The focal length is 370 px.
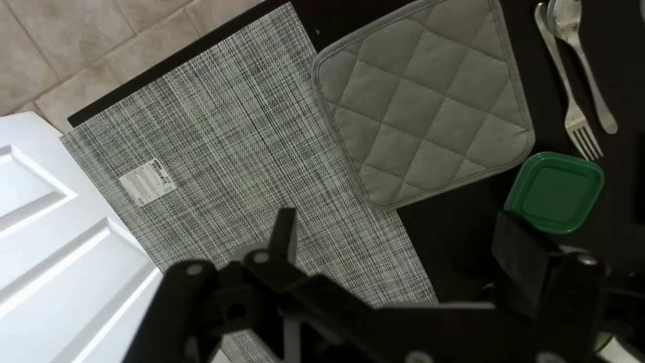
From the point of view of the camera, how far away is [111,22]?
1279 millimetres

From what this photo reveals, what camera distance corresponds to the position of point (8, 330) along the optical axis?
884 mm

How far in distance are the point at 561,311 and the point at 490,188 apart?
39.2 cm

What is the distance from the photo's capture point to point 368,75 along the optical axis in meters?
0.41

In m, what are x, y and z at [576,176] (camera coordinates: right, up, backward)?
(0.273, 0.006, -0.401)

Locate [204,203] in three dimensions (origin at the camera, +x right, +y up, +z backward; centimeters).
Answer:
(-15.7, -2.9, -48.3)

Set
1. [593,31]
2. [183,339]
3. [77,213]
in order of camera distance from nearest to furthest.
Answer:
1. [183,339]
2. [593,31]
3. [77,213]

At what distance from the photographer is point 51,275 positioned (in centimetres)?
104.8

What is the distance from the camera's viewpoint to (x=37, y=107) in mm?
1413

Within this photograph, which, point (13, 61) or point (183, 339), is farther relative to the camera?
point (13, 61)

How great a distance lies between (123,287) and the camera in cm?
118.6

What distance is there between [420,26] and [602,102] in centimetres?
21.5

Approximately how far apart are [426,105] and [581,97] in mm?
165

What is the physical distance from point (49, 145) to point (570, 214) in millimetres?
1613

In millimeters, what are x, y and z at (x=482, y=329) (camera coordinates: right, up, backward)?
(37, -35, -88)

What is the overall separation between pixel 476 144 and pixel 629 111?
16.2 cm

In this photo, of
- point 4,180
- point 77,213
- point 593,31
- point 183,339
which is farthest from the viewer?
point 77,213

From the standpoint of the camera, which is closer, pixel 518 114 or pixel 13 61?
pixel 518 114

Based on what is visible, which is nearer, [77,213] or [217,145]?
[217,145]

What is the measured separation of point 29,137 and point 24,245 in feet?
1.60

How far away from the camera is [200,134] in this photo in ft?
1.48

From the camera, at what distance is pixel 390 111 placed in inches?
16.54

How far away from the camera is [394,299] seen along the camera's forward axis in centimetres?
50.5
